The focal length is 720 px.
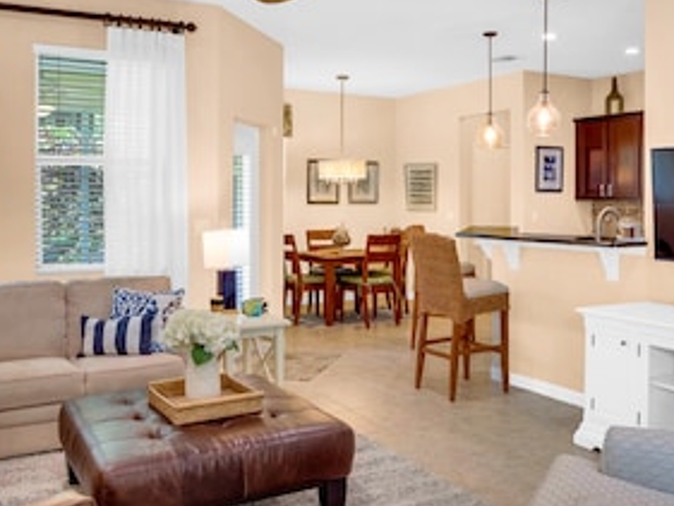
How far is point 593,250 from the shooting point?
4.49 metres

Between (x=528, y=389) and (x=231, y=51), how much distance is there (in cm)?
328

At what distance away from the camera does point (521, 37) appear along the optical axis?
20.0ft

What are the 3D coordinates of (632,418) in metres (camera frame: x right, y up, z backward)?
(1.52, -0.84, -3.82)

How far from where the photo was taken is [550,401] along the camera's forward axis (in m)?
4.87

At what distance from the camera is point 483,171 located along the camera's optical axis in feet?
29.2

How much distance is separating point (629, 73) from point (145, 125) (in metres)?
5.50

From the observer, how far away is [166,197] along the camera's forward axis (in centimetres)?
492

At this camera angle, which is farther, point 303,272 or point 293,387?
point 303,272

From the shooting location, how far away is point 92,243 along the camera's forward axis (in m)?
4.89

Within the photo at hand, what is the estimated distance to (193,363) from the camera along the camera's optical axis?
10.0ft

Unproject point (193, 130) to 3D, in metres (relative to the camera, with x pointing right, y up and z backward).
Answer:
(-1.05, 0.90, -5.13)

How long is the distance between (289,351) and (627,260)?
3.03 m

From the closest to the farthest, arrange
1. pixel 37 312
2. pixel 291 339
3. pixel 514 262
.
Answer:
pixel 37 312, pixel 514 262, pixel 291 339

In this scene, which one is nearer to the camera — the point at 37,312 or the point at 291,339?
the point at 37,312

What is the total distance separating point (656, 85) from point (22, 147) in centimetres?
395

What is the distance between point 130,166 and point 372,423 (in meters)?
2.33

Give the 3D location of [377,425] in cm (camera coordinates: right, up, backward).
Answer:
(24, -102, -437)

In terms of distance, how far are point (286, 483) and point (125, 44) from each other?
322cm

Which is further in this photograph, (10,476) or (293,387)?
(293,387)

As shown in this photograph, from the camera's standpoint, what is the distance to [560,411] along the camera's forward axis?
4662 millimetres

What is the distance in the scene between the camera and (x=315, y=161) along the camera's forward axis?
8.98 m

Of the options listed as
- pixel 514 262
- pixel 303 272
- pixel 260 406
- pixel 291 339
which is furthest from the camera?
pixel 303 272
